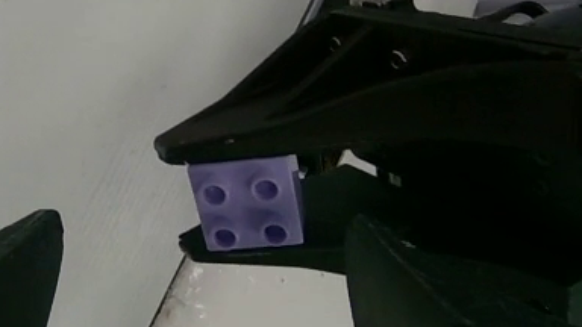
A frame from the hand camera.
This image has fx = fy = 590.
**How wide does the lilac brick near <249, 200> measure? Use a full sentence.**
The true width of the lilac brick near <249, 200> is 3.2 cm.

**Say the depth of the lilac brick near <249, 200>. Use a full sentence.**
The camera sees the lilac brick near <249, 200> at a depth of 18.2 cm.

